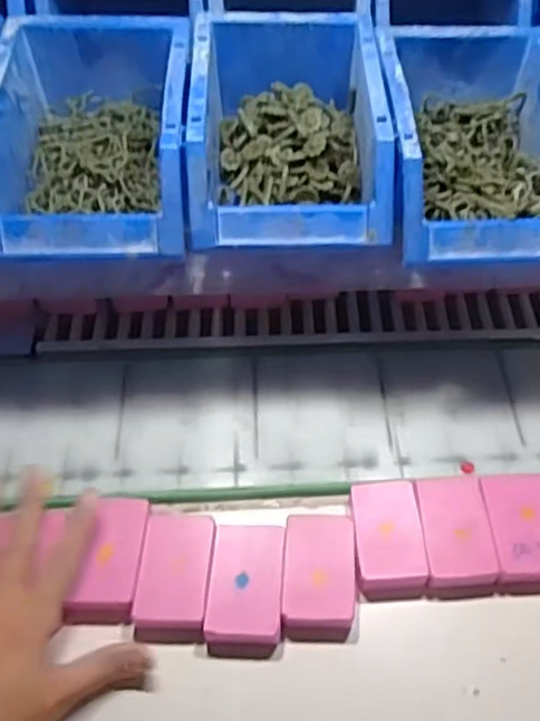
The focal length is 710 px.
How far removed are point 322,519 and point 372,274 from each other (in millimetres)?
162

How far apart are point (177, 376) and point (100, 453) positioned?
0.081m

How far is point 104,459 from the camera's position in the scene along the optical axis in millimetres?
494

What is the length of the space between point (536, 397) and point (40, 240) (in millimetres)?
357

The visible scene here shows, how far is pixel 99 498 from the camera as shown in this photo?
1.496ft

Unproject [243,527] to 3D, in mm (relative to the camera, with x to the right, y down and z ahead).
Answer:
(-16, 107, 453)

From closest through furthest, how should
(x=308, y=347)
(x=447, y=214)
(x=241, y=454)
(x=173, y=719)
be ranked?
(x=173, y=719)
(x=447, y=214)
(x=241, y=454)
(x=308, y=347)

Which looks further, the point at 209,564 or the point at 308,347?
the point at 308,347

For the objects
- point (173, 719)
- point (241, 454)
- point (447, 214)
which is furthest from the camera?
point (241, 454)

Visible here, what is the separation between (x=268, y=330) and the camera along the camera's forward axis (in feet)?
1.886

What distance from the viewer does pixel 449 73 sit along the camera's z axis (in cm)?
51.9

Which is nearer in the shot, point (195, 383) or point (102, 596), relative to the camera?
point (102, 596)

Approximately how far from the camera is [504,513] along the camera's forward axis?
452 millimetres

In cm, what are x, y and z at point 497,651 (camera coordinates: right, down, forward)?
(13.9, 17.8, 41.8)

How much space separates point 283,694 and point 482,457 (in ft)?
0.679

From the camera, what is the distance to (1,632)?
0.401m

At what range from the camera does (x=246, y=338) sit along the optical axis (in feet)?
1.867

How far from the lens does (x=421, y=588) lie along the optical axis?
0.434 m

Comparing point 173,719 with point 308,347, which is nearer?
point 173,719

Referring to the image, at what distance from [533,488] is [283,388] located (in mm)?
191

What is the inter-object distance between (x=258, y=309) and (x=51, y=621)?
28.0 cm

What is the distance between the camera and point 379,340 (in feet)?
1.844

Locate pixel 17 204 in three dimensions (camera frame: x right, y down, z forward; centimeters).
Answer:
(-15.7, -9.7, 46.6)
